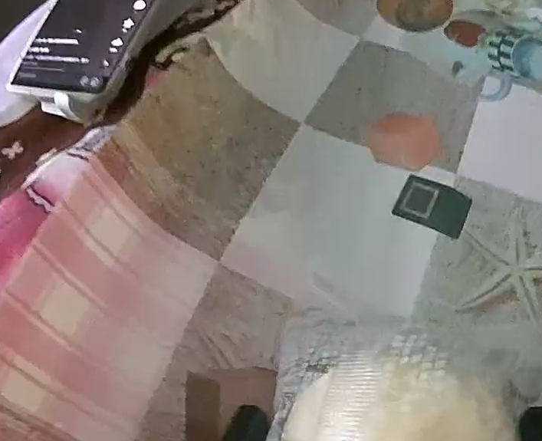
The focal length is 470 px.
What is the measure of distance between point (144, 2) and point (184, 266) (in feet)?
0.468

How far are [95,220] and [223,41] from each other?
0.287ft

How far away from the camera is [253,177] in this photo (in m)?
0.166

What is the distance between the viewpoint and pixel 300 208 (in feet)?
0.527

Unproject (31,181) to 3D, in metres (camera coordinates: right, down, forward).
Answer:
(-0.102, -0.020, 0.182)

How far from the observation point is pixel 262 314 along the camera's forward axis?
0.462 feet

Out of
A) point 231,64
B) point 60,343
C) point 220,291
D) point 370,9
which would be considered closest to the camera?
point 60,343

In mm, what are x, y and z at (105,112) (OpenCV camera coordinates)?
(-80, -52, 212)

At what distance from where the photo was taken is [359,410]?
88 millimetres

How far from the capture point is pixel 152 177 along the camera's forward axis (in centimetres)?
14.6

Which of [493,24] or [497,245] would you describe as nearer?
[497,245]

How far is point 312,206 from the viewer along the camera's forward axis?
16.1cm

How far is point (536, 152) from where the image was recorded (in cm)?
16.8

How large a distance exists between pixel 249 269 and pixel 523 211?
99mm

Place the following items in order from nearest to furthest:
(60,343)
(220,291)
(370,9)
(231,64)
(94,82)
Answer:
(60,343) → (220,291) → (231,64) → (94,82) → (370,9)

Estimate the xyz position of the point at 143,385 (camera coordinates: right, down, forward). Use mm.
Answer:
(-38, 44, 124)

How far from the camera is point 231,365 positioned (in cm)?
13.2

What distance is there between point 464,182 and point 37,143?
0.193m

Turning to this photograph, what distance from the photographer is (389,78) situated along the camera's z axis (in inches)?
7.75

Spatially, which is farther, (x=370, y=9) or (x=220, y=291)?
(x=370, y=9)

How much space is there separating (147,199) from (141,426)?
6.6cm

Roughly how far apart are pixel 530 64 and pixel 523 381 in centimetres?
15.9
